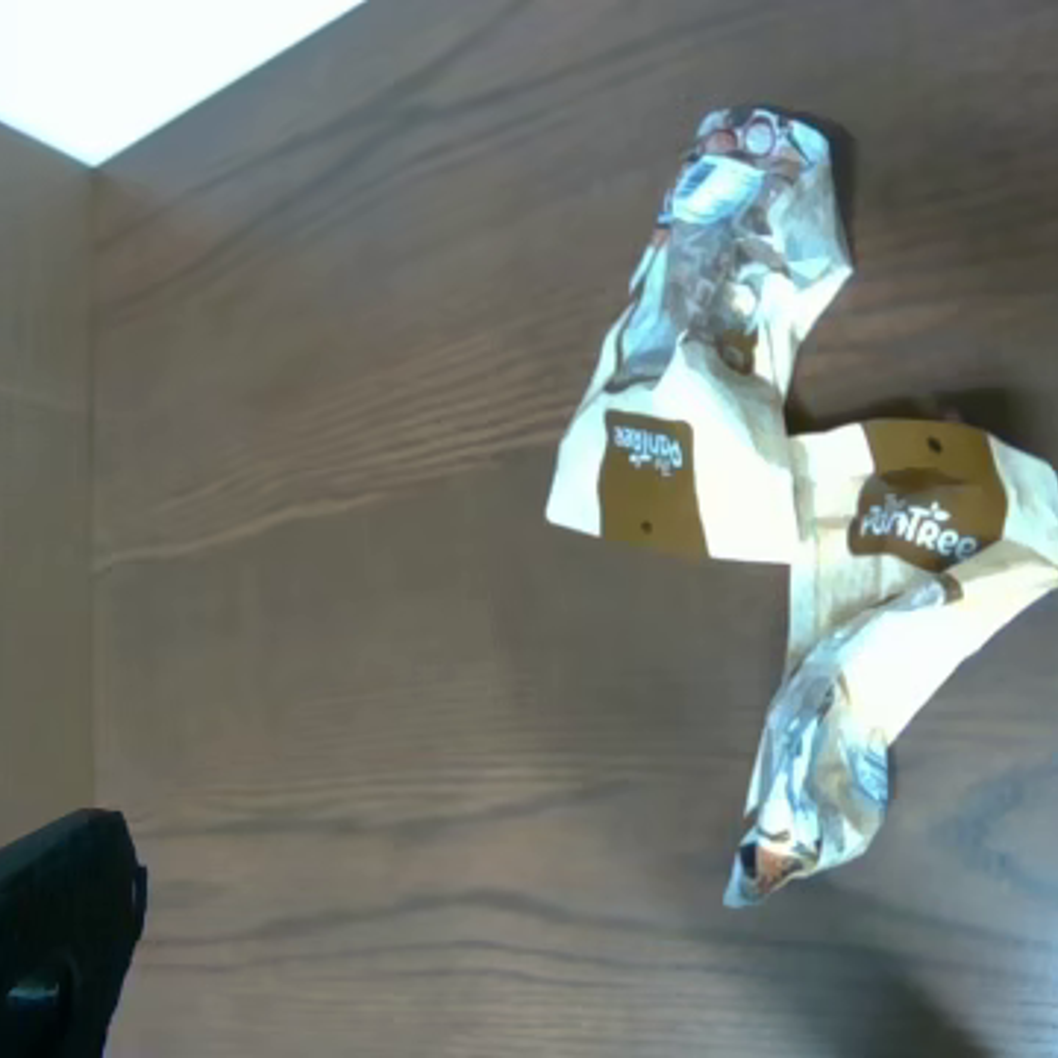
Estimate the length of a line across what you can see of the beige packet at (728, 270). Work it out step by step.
Real size ~ 21.8 cm
Edge pixels: (666, 551), (764, 109)
Apparent size = sqrt((764 - 666)**2 + (551 - 109)**2) = 453 px
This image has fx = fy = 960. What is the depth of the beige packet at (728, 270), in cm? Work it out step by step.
Depth = focal length * real size / apparent size = 960 * 21.8 / 453 = 46.2 cm
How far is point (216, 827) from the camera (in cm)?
61.7
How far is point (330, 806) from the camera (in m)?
0.571
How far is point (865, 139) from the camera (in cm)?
45.8
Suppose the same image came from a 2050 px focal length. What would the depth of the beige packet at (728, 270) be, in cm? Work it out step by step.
Depth = focal length * real size / apparent size = 2050 * 21.8 / 453 = 98.7 cm
